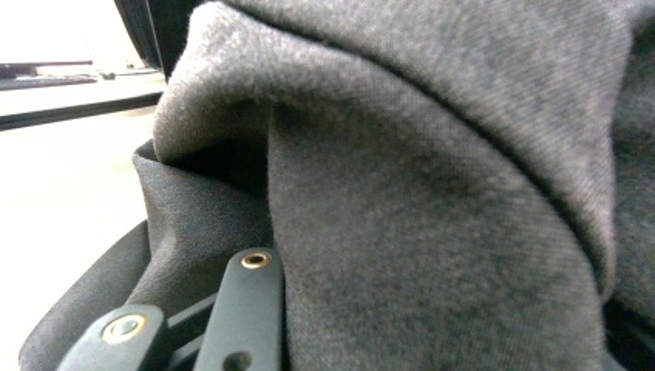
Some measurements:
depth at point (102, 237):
50.6 cm
